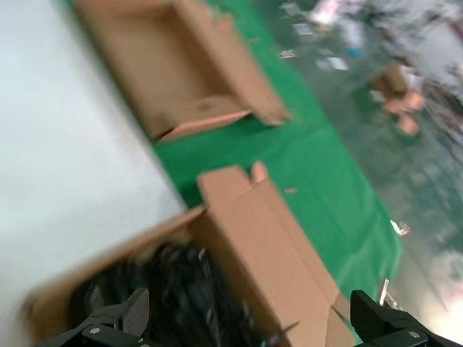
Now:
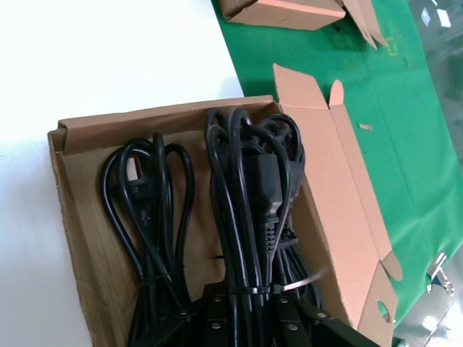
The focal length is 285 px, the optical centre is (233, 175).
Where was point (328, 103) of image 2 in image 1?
[252, 184]
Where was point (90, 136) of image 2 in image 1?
[56, 293]
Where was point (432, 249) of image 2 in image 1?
[374, 277]
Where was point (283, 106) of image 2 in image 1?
[214, 208]
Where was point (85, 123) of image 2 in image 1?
[53, 289]
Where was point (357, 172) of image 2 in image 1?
[292, 233]
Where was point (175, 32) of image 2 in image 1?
[112, 167]
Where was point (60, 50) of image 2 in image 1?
[15, 218]
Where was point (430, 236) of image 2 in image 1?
[369, 265]
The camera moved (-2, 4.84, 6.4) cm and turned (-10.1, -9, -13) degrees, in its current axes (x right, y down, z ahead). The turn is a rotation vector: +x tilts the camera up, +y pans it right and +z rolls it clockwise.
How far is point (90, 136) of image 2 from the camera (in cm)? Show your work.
Same point in image 1: (56, 293)
Lens distortion: small
Corrected for the turn = (56, 293) rotated by (10.1, 9, 13) degrees = (105, 199)
Disparity in y = 199 - 136 = 63 px
Pixels from centre = 199 - 175 = 24 px
Depth = (focal length * move down - pixels from centre * move ahead) / disparity = (285 * 4.84 - 24 * 6.4) / 63 = (1379.4 - 153.6) / 63 = 1225.8 / 63 = 19.5 cm
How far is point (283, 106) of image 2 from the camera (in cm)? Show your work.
Same point in image 1: (214, 208)
Lens distortion: small
Corrected for the turn = (214, 208) rotated by (10.1, 9, 13) degrees = (257, 158)
Disparity in y = 158 - 106 = 52 px
Pixels from centre = 158 - 175 = -17 px
Depth = (focal length * move down - pixels from centre * move ahead) / disparity = (285 * 4.84 - (-17) * 6.4) / 52 = (1379.4 - (-108.8)) / 52 = 1488.2 / 52 = 28.6 cm
